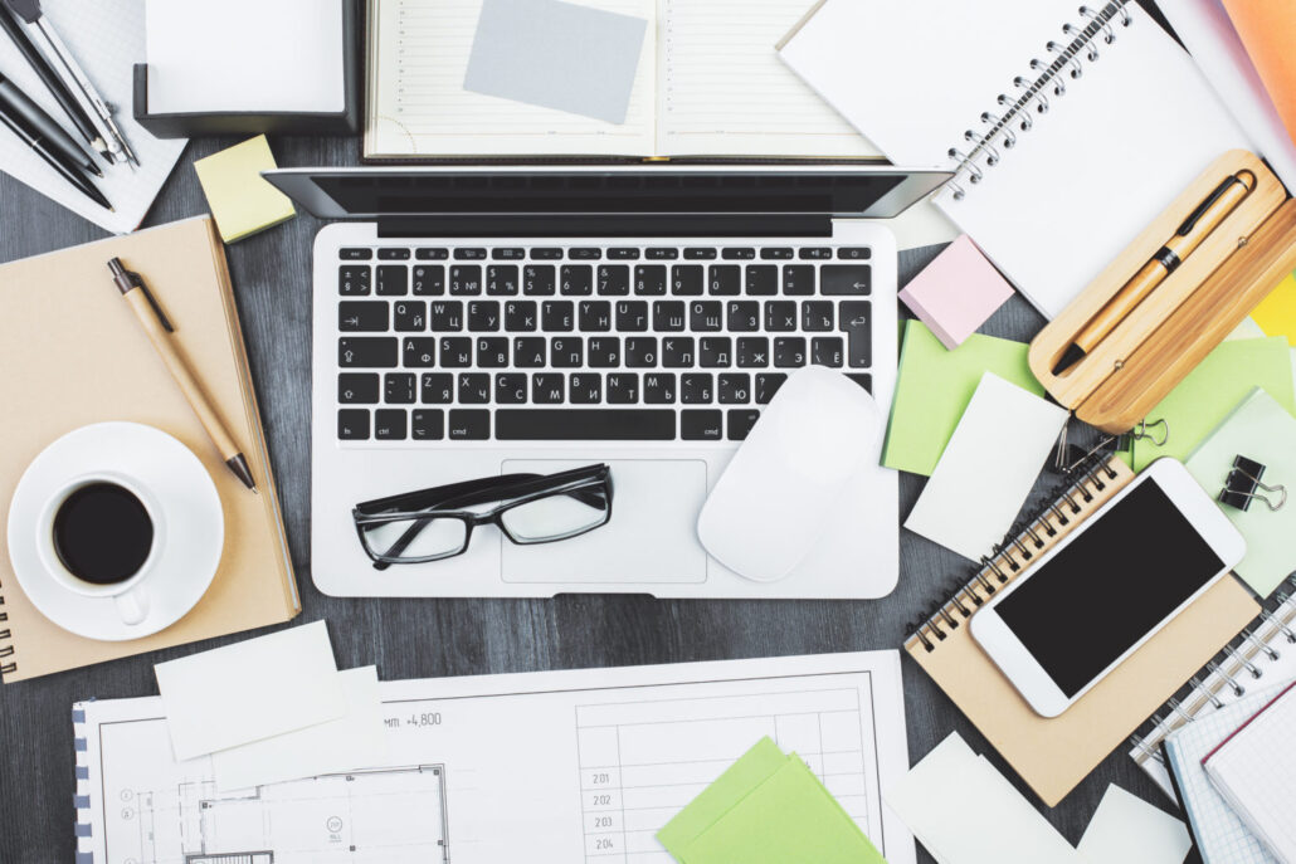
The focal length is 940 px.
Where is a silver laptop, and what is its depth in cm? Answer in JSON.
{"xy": [592, 356], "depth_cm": 50.8}
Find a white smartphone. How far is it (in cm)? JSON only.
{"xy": [1109, 586], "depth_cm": 50.7}
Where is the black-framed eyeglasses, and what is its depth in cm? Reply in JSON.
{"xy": [481, 507], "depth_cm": 50.7}
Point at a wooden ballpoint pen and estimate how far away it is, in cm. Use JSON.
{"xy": [178, 367], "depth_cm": 50.7}
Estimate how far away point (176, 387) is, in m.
0.519
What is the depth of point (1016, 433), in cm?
51.4
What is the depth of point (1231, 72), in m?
0.506
